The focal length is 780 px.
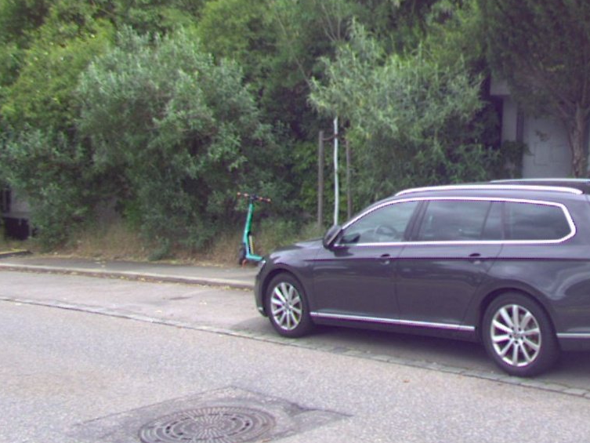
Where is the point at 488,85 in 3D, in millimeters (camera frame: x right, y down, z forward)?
(2862, -1956, 11264)

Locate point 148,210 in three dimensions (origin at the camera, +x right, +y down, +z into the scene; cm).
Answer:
(-272, -22, 1582)

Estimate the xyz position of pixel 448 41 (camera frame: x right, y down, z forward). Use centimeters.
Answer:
(224, -256, 1113)

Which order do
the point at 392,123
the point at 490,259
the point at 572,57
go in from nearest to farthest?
the point at 490,259, the point at 572,57, the point at 392,123

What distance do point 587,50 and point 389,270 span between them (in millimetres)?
4237

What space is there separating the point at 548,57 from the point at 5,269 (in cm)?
1135

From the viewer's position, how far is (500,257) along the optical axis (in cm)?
601

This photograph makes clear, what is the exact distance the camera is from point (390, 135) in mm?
9877

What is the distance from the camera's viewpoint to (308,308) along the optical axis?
773 cm

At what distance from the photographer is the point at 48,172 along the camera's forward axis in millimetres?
17702

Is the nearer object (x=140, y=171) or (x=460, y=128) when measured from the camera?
(x=460, y=128)

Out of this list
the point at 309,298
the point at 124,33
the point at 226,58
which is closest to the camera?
the point at 309,298

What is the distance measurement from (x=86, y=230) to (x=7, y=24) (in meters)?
5.80

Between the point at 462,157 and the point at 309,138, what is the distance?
476 cm

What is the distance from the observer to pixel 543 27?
8788 millimetres

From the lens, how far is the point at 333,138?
47.1 feet

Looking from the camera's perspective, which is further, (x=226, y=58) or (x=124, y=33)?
(x=124, y=33)

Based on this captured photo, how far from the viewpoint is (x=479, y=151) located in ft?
39.2

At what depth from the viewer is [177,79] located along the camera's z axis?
529 inches

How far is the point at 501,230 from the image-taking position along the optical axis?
232 inches

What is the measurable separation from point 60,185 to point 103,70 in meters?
3.87

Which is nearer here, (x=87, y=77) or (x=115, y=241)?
(x=87, y=77)

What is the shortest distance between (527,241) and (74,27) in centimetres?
1429
